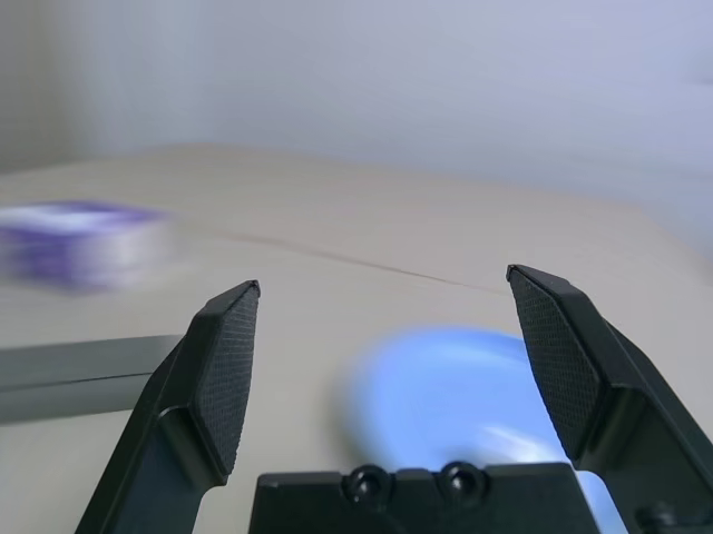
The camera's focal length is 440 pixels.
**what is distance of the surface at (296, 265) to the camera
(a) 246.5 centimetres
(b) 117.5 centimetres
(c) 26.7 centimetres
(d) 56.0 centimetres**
d

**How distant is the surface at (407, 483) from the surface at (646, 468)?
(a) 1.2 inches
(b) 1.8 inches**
b

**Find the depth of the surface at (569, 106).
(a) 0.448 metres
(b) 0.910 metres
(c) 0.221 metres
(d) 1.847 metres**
b

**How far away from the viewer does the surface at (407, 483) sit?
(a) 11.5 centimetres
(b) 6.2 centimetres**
b

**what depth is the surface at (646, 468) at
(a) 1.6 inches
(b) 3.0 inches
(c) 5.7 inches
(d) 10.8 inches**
b

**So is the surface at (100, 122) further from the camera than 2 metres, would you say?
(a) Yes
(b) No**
b

